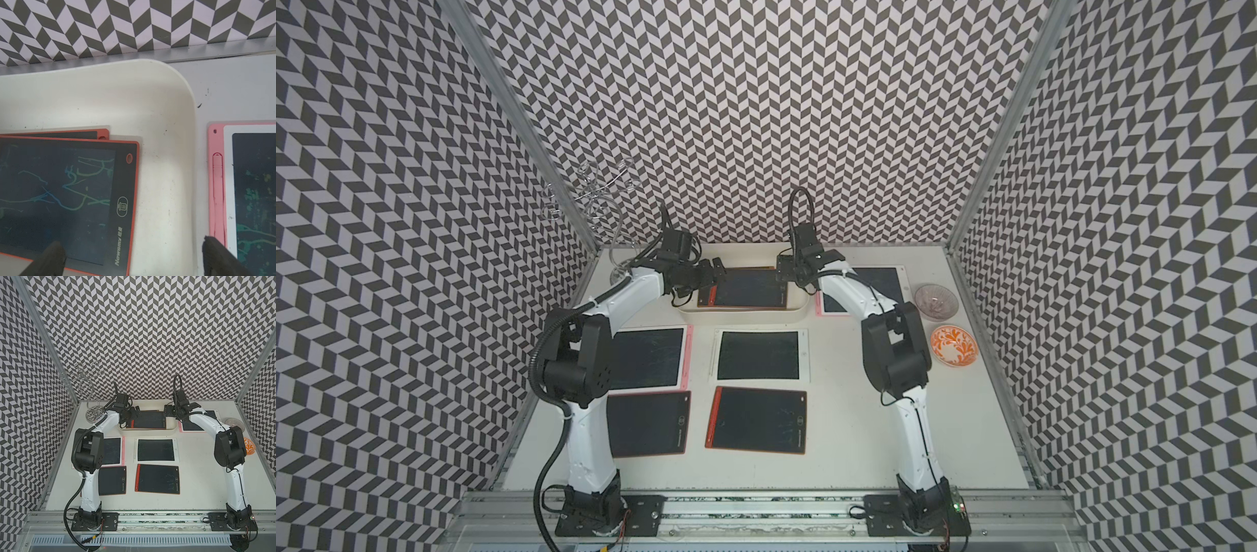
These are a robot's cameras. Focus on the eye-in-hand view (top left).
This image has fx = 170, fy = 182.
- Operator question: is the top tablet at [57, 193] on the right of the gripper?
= no
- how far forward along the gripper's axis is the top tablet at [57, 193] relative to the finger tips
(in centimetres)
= 10.7
